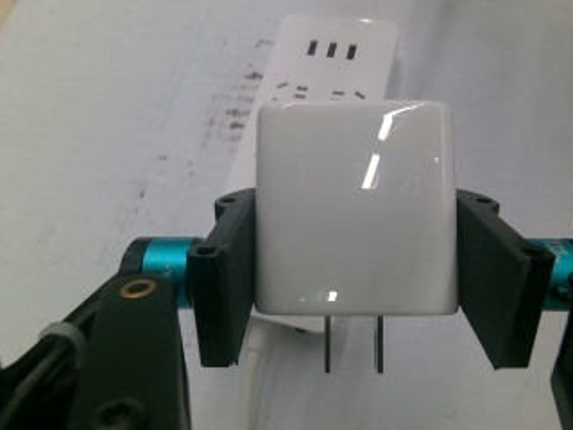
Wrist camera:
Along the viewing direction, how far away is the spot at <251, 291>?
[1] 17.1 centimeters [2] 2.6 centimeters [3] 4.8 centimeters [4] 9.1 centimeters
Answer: [4] 9.1 centimeters
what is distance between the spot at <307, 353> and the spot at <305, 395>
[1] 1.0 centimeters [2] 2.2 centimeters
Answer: [2] 2.2 centimeters
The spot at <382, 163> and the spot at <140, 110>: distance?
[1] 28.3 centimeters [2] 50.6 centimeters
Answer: [1] 28.3 centimeters
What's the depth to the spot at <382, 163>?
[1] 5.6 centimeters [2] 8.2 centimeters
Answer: [2] 8.2 centimeters
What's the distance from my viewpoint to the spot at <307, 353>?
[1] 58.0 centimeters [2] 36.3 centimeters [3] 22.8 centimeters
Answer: [3] 22.8 centimeters
